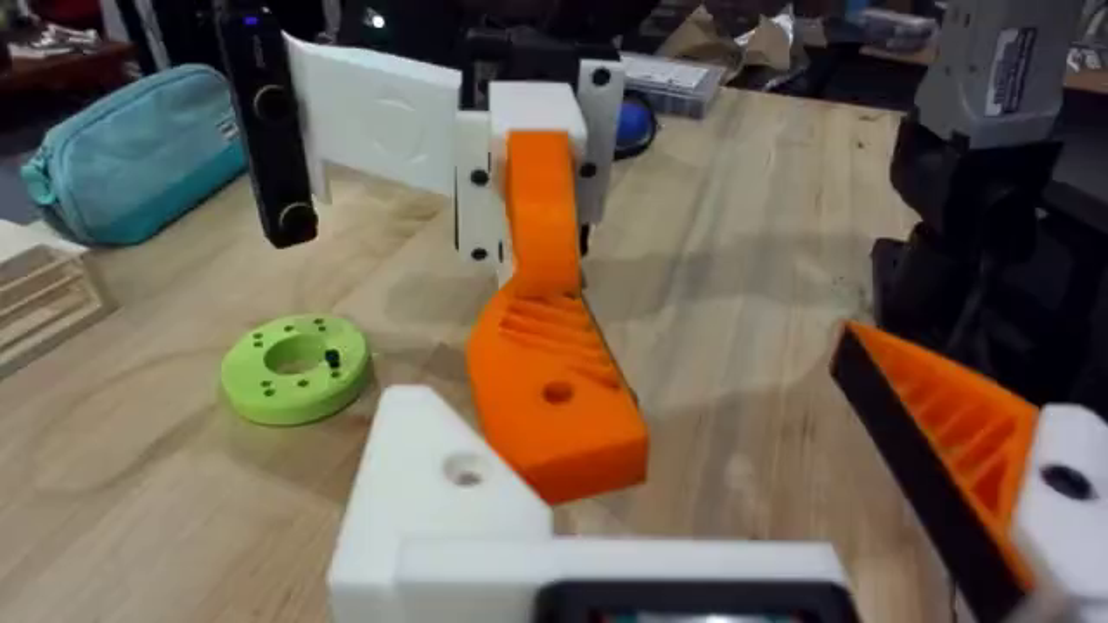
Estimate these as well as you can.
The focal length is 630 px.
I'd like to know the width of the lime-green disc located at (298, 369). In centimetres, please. 8.6
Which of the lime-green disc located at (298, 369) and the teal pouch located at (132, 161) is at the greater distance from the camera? teal pouch
